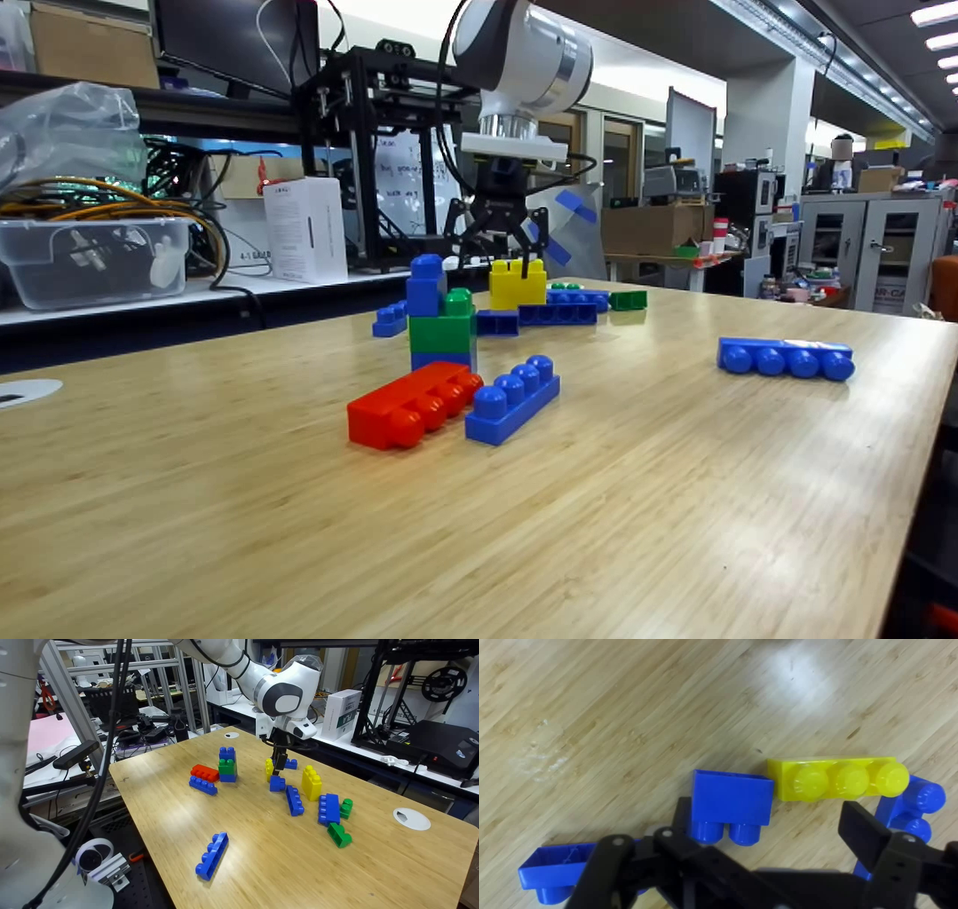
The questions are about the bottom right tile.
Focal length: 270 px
Input: Tell me the width of the yellow brick seen at (x=830, y=779) in the real world.
(a) 31 mm (b) 50 mm
Output: a
Input: Need depth of the yellow brick seen at (x=830, y=779) from the camera.
(a) 136 mm (b) 204 mm
Output: b
